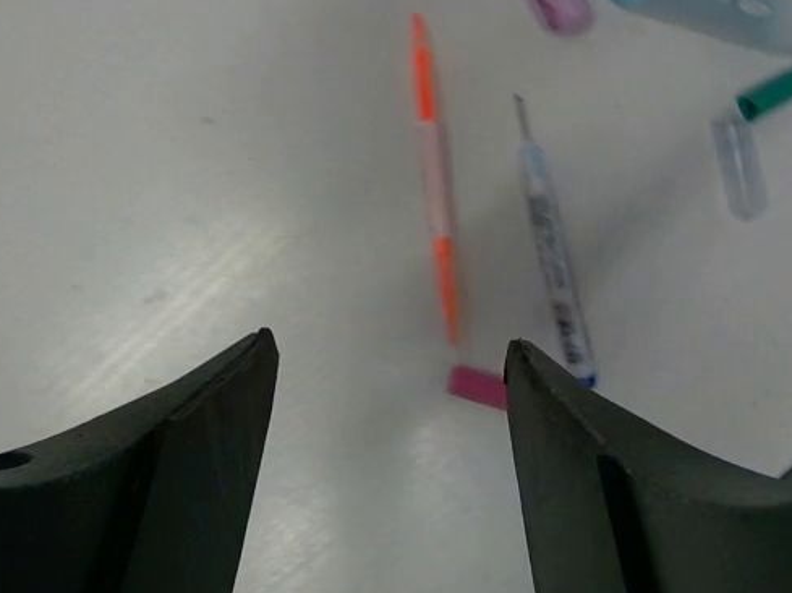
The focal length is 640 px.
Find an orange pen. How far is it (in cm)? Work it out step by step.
Position in the image: (433, 138)
Endpoints: (419, 14), (453, 343)
Size in pixels = √((453 − 419)² + (343 − 14)²) = 331 px
Physical size ≈ 13.9 cm
Distance = focal length × physical size ÷ size in pixels = 640 × 13.9 ÷ 331 = 26.9 cm
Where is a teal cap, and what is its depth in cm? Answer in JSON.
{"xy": [774, 93], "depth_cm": 27.0}
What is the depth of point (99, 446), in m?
0.083
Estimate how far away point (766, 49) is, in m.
0.271
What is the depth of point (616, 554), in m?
0.070
